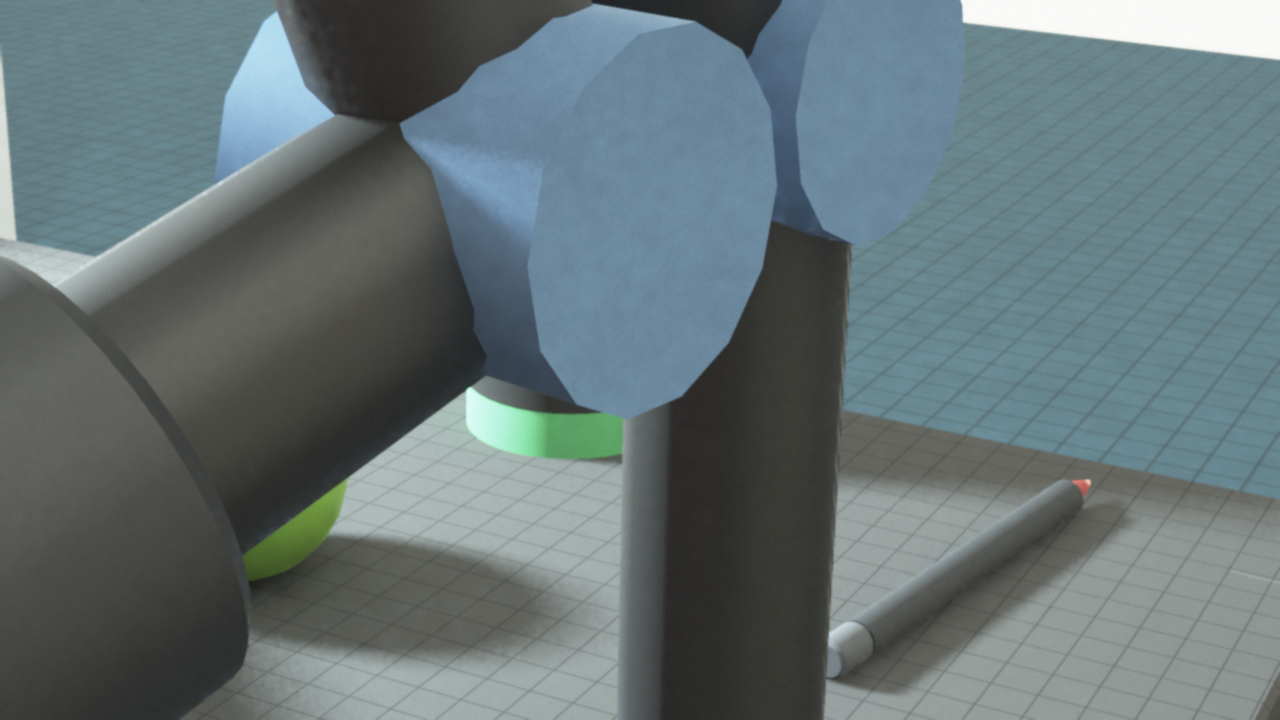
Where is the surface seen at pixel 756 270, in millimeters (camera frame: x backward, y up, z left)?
(-301, 13, -16)

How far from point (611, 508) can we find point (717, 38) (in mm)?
363

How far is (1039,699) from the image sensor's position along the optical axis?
1.742 feet

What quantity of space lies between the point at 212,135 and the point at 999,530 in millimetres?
3509

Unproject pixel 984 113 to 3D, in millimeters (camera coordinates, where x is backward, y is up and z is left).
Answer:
(-4267, 491, -686)

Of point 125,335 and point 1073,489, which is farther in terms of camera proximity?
point 1073,489

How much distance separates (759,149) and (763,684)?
13.6 centimetres

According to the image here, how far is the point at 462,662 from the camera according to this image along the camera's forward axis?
21.34 inches

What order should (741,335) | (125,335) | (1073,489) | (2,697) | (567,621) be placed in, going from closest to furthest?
(2,697) → (125,335) → (741,335) → (567,621) → (1073,489)

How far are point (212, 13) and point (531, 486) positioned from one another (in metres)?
4.574

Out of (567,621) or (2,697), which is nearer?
(2,697)

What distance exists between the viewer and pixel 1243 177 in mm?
3849

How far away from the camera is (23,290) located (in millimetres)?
234

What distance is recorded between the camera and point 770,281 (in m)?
0.369

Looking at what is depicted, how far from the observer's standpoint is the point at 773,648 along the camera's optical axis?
15.57 inches

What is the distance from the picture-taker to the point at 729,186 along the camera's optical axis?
29.1 centimetres

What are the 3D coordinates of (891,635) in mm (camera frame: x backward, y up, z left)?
(-550, -71, -65)

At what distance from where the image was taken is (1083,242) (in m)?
3.446

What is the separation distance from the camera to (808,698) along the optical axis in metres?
0.406

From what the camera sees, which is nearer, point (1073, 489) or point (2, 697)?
point (2, 697)

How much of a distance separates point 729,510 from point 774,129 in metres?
0.076

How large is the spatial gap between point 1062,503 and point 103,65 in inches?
162.04

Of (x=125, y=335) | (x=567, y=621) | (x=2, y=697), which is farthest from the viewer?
(x=567, y=621)
